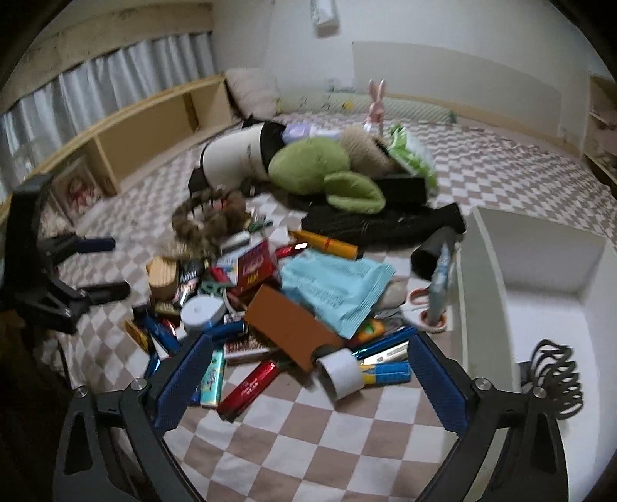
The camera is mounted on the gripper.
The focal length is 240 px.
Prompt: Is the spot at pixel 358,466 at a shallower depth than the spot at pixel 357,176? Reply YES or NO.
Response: YES

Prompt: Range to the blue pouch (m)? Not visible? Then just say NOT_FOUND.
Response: 0.255m

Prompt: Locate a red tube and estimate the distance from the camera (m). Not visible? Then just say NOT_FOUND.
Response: 251,390, 0.212m

